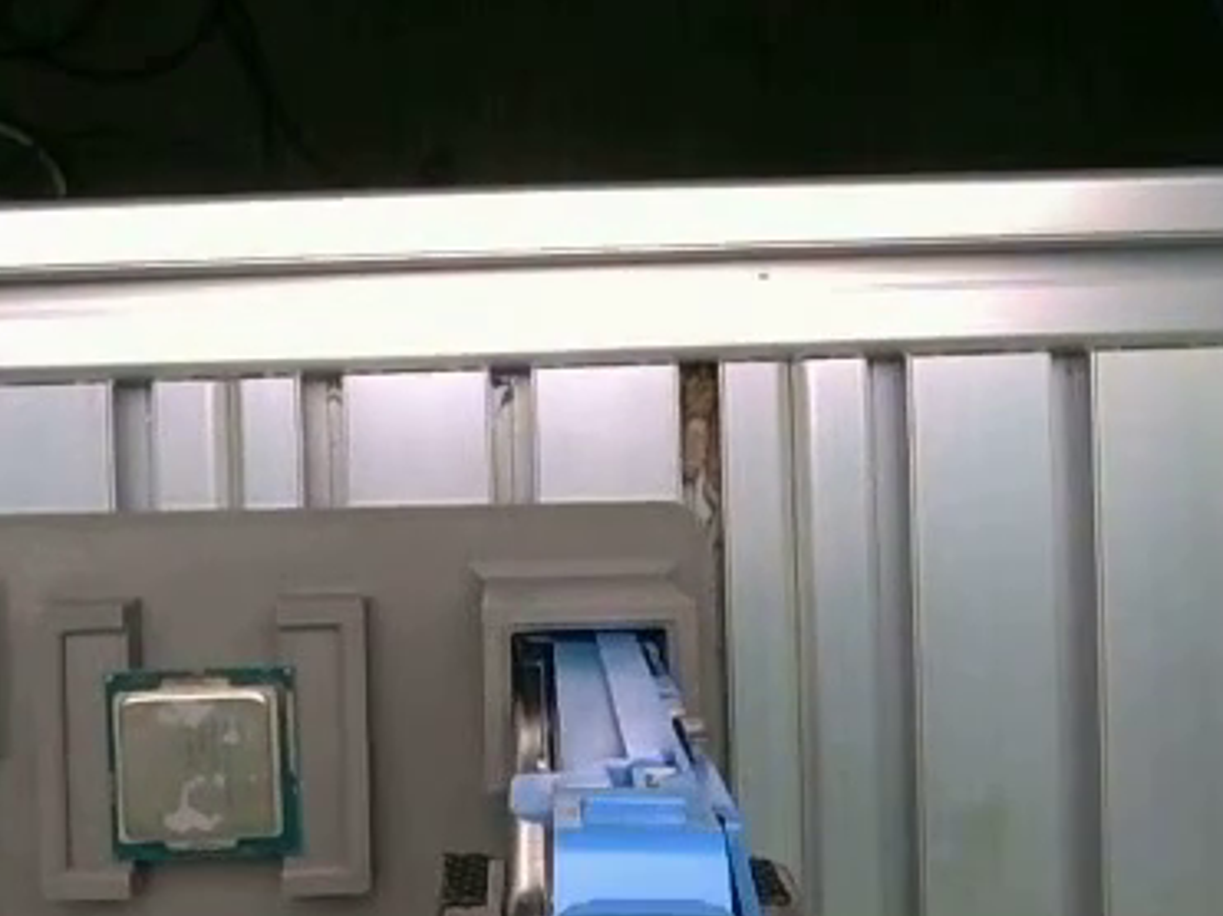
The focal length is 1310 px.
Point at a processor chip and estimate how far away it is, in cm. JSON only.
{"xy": [199, 739], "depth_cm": 25.4}
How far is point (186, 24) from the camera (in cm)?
110.4
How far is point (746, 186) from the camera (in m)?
0.277
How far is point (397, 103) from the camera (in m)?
1.107
